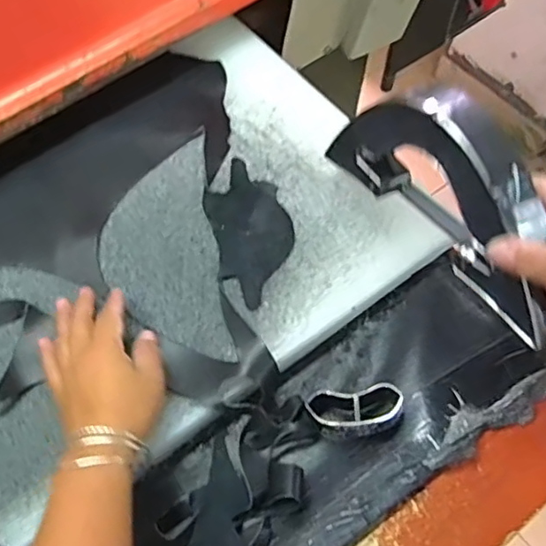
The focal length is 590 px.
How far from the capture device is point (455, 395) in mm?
523

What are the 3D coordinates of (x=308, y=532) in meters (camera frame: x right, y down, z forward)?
(0.028, 0.205, 0.464)

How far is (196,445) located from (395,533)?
0.588 feet

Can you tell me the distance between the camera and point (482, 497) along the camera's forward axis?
1.588 ft

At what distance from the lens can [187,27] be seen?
625 millimetres

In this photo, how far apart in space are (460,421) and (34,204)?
45.6cm

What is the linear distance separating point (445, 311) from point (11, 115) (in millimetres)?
454

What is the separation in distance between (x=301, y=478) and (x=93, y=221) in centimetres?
31.3

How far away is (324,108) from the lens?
0.653 metres

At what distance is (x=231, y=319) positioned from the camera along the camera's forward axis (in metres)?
0.524

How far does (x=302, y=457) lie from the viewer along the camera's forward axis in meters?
0.508

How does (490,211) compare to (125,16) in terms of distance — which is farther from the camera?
(125,16)

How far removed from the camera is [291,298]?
1.788 ft

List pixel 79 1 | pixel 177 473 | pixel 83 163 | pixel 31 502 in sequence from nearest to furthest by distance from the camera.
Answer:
pixel 31 502, pixel 177 473, pixel 79 1, pixel 83 163

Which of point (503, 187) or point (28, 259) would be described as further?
point (28, 259)

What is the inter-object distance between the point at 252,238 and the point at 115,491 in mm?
271

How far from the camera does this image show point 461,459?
1.631 ft

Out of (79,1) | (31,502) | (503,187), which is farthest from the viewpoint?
(79,1)

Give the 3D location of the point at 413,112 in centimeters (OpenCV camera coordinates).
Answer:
(9.8, -11.1, 42.4)

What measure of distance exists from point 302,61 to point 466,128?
0.450 metres

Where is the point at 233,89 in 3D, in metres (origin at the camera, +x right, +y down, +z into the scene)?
(-0.045, -0.202, 0.662)

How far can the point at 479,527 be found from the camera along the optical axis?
1.551ft

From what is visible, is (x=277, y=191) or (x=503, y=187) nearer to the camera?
(x=503, y=187)
